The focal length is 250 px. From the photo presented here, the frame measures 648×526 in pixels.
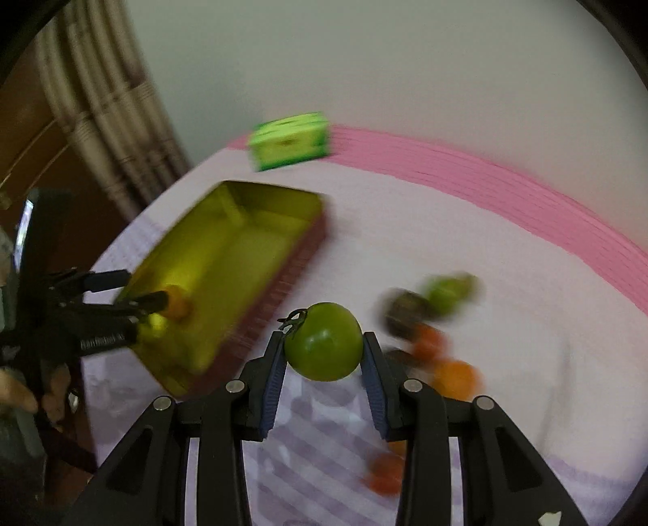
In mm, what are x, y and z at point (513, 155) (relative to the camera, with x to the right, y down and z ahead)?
(316, -198, 288)

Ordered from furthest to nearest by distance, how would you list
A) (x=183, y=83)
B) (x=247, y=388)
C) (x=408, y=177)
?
(x=183, y=83) > (x=408, y=177) > (x=247, y=388)

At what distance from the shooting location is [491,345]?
177 mm

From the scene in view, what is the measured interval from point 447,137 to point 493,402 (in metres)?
0.438

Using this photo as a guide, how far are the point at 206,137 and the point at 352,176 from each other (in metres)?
0.761

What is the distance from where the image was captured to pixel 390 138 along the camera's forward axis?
407 millimetres

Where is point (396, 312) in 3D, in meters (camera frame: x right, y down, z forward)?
(0.058, 0.030, 0.190)

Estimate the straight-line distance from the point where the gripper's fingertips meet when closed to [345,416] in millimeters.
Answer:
83

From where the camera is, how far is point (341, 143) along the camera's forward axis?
1.383 feet

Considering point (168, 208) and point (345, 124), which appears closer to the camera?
point (168, 208)

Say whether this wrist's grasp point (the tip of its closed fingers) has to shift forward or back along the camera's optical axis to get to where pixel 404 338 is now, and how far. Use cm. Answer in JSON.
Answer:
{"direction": "forward", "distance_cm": 6.3}

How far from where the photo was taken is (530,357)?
15.9cm

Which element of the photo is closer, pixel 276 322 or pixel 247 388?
pixel 247 388

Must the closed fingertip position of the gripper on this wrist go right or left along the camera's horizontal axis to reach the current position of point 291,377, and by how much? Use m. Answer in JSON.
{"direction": "left", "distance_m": 0.027}

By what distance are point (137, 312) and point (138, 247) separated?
10.92 inches

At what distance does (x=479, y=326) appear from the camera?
0.190 metres

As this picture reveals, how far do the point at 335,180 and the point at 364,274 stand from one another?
175 mm

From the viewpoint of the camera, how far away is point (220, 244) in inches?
11.92

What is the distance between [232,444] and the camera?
50 millimetres

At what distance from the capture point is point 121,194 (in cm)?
80.1

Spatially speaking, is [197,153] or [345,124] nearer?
[345,124]

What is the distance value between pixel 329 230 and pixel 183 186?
0.370 metres

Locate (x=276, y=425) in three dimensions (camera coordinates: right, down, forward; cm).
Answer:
(-3.7, 12.0, 16.9)

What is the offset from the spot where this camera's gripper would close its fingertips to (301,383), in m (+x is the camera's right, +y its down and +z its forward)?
(-0.018, 0.052, 0.059)

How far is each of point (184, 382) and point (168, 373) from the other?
0.059ft

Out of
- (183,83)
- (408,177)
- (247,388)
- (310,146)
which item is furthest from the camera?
(183,83)

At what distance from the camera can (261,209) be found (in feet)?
1.063
